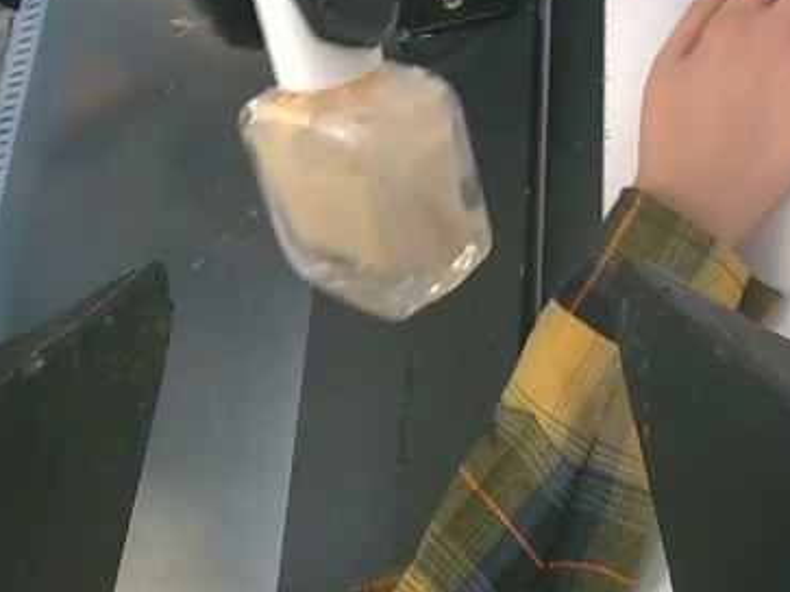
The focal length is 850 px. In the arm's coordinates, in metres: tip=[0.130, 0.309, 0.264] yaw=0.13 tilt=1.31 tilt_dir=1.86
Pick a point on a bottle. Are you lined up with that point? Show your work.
Bottle: at (364, 194)
Going straight down, the gripper lands at: (390, 286)
Offset right in the picture ≈ 0.012 m, ignoring height (the point only appears left of the landing spot because of the viewpoint)
Offset up in the picture ≈ 0.006 m
Picture right, in the arm's axes = (cos(yaw), sin(yaw)) = (cos(0.13), sin(0.13)) = (0.992, 0.130)
Picture up, in the arm's axes = (-sin(yaw), cos(yaw)) = (-0.130, 0.992)
Move = offset right · picture right + offset up · picture up = 0.012 · (0.992, 0.130) + 0.006 · (-0.130, 0.992) = (0.011, 0.008) m
New position = tip + move = (0.130, 0.309) + (0.011, 0.008) = (0.141, 0.317) m
Distance to move = √(0.011² + 0.008²) = 0.014 m
Lined up (within 0.02 m)? 0.014 < 0.02, so yes
